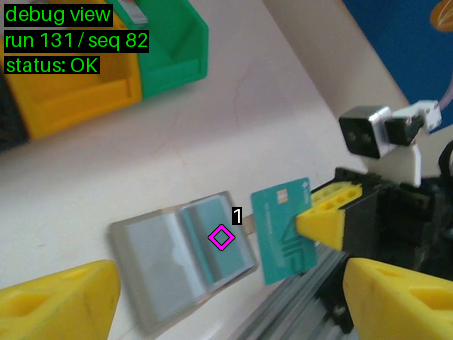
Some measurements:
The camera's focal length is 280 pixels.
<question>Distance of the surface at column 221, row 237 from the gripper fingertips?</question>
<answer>232 millimeters</answer>
